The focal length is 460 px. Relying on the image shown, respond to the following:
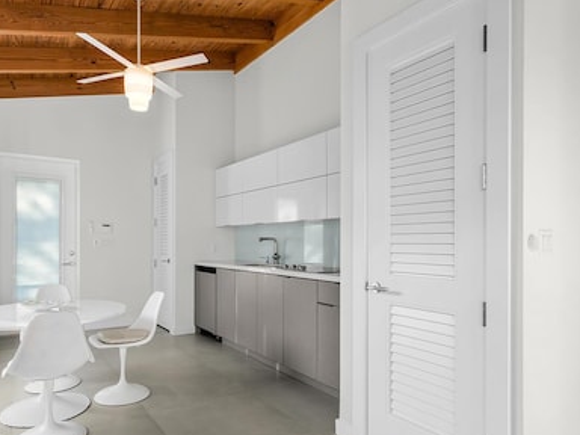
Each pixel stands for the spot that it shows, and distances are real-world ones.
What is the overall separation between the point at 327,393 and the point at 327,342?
43 centimetres

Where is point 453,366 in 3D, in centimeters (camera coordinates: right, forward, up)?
(73, 210, -67)

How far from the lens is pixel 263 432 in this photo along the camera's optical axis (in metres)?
2.70

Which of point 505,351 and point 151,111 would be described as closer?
point 505,351

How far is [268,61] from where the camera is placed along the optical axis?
17.7ft

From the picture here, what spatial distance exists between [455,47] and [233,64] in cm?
422

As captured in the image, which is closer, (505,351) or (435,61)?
(505,351)

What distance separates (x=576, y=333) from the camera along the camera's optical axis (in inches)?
85.9

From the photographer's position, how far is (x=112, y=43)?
4749mm

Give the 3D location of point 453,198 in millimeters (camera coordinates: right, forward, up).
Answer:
(716, 2123, 77)

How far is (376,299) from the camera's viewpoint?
98.1 inches

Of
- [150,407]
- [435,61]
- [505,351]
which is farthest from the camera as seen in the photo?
[150,407]

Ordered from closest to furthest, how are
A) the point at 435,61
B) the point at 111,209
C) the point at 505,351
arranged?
the point at 505,351, the point at 435,61, the point at 111,209

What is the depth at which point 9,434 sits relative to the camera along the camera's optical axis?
2.57 m

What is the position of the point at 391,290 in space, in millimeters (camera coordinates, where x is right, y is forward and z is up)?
(515, 2401, -381)

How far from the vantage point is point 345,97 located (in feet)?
9.08

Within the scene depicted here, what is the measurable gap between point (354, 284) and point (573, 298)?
1018mm

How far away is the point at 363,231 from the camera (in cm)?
256

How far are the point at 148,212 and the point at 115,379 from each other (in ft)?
9.06

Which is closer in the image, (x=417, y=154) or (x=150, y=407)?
(x=417, y=154)

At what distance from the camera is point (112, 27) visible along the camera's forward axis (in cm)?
406

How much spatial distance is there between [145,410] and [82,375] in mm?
1097

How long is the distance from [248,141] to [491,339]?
14.0ft
